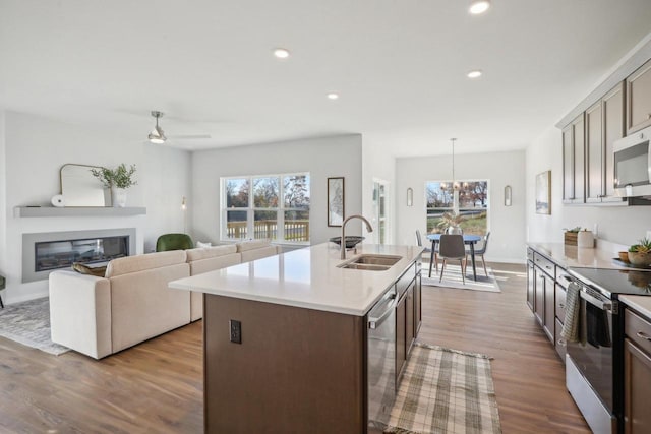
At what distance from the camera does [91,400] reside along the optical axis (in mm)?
2234

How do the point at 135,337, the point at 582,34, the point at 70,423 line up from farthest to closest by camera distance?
the point at 135,337
the point at 582,34
the point at 70,423

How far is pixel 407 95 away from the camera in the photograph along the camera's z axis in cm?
376

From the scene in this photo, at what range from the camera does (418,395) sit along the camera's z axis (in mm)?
2320

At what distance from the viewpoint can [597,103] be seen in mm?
2842

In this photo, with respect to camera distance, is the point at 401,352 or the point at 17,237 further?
the point at 17,237

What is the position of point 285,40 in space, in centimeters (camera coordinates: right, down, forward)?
(-31, -138, 254)

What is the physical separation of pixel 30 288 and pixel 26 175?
5.22 ft

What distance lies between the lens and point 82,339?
9.36 ft

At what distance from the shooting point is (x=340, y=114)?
451 centimetres

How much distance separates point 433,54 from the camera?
278cm

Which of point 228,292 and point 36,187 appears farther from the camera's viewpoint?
point 36,187

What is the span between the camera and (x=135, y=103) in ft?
13.3

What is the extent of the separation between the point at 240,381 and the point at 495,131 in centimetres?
557

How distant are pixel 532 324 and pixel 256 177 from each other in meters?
5.30

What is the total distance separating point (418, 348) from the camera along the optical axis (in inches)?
120

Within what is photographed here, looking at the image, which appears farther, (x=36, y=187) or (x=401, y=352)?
(x=36, y=187)

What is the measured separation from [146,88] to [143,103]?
0.56 m

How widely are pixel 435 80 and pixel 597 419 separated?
2.97m

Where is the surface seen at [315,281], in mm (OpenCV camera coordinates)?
(-57, 381, 1939)

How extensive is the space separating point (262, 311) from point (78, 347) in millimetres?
2324

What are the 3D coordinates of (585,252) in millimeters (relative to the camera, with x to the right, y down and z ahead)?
(2467, 338, 3098)

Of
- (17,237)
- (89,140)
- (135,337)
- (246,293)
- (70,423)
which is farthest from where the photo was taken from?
(89,140)
